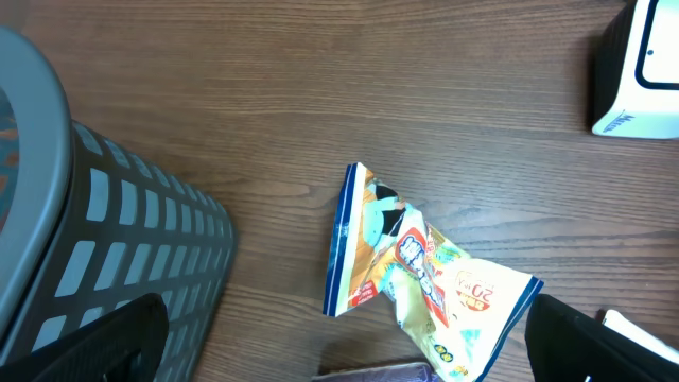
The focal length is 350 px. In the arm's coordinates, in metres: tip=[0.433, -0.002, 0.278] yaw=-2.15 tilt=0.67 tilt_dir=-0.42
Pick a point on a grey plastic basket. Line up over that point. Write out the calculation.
Grey plastic basket: at (106, 233)
Where the gripper would land: (369, 280)
Offset right in the image ~ -0.129 m
Offset up in the image ~ 0.027 m
Image right, in the arm's axes = (cos(yaw), sin(yaw)) = (cos(-2.15), sin(-2.15)) = (-0.547, -0.837)
Image up, in the arm's axes = (-sin(yaw), cos(yaw)) = (0.837, -0.547)
Move = offset right * image right + offset up * image up = -0.129 * (-0.547, -0.837) + 0.027 * (0.837, -0.547) = (0.093, 0.093) m
Target = tip + move = (0.433, -0.002) + (0.093, 0.093) = (0.526, 0.091) m
Distance to move = sqrt(0.093**2 + 0.093**2) = 0.132 m
Lined up to begin with (within 0.02 m)? 0.132 >= 0.02, so no
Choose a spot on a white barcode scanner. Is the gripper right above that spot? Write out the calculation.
White barcode scanner: at (637, 69)
Where the gripper would land: (369, 280)
Offset right in the image ~ 0.236 m
Offset up in the image ~ 0.182 m
Image right, in the arm's axes = (cos(yaw), sin(yaw)) = (cos(-2.15), sin(-2.15)) = (-0.547, -0.837)
Image up, in the arm's axes = (-sin(yaw), cos(yaw)) = (0.837, -0.547)
Move = offset right * image right + offset up * image up = 0.236 * (-0.547, -0.837) + 0.182 * (0.837, -0.547) = (0.023, -0.297) m
Target = tip + move = (0.433, -0.002) + (0.023, -0.297) = (0.456, -0.299) m
Distance to move = sqrt(0.023**2 + (-0.297)**2) = 0.298 m
Lined up (within 0.02 m)? 0.298 >= 0.02, so no
